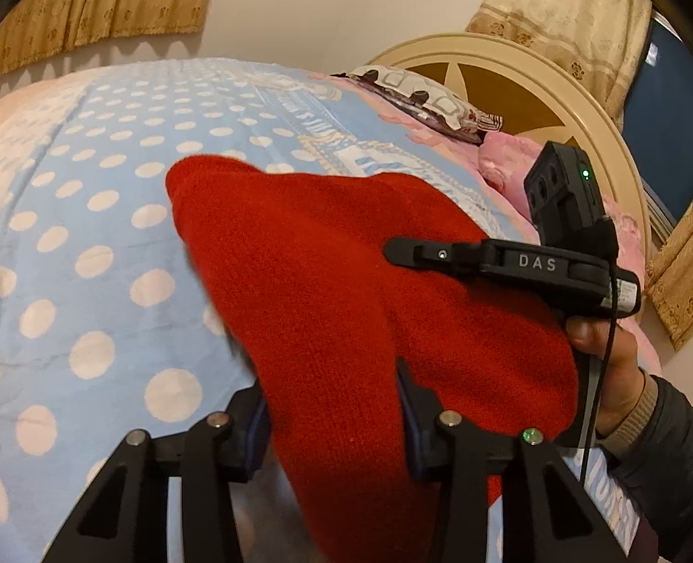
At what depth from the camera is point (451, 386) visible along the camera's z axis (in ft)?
0.415

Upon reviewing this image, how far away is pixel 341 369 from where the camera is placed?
0.100 meters

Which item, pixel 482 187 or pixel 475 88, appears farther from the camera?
pixel 475 88

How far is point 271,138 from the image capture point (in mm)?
329

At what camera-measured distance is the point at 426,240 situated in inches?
6.74

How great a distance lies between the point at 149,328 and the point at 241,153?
223mm

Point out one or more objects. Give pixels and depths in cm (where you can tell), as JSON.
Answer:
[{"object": "cream round headboard", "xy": [506, 76], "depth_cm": 80.5}, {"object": "red knitted sweater", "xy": [324, 300], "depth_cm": 11.8}, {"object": "blue polka-dot bedspread", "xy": [85, 235]}]

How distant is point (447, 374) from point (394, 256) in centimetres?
7.9

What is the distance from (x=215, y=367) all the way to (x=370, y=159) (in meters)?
0.353

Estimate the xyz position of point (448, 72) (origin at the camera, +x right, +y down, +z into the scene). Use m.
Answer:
(0.478, -0.964, 1.002)

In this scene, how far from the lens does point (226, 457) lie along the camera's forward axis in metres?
0.061

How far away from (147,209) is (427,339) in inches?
8.79

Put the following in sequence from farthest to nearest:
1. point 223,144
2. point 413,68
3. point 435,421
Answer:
point 413,68 → point 223,144 → point 435,421

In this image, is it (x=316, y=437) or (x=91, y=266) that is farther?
(x=91, y=266)

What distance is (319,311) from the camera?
0.114 m

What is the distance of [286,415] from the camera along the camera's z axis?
0.090m

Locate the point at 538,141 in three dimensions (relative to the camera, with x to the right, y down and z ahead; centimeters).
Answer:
(72.5, -53.1, 80.4)

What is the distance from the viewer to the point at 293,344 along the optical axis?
106mm
